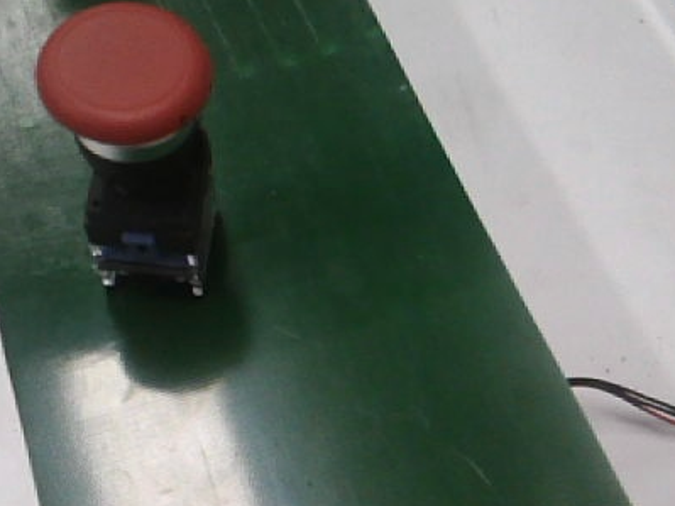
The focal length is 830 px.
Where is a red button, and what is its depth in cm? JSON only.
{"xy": [124, 71], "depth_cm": 18.1}
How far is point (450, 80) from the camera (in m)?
0.371
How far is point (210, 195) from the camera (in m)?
0.235
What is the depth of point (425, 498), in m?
0.219
